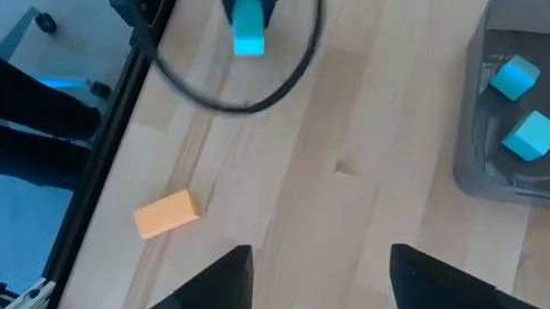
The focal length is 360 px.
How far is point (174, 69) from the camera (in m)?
0.42
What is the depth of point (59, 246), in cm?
38.8
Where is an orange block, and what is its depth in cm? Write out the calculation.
Pixel: (173, 211)
Edges: (136, 226), (195, 202)
Span in pixels = √((195 − 136)² + (226 − 202)²) = 64 px
True span ≈ 6.8 cm
Depth = focal length × true span / span in pixels = 360 × 6.8 / 64 = 38.2 cm
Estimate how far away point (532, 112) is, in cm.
32.7
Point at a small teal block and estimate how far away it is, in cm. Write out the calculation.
Pixel: (535, 133)
Edges: (518, 123), (548, 149)
Span in pixels = √((548 − 518)² + (149 − 123)²) = 40 px
True span ≈ 3.5 cm
Depth = focal length × true span / span in pixels = 360 × 3.5 / 40 = 31.5 cm
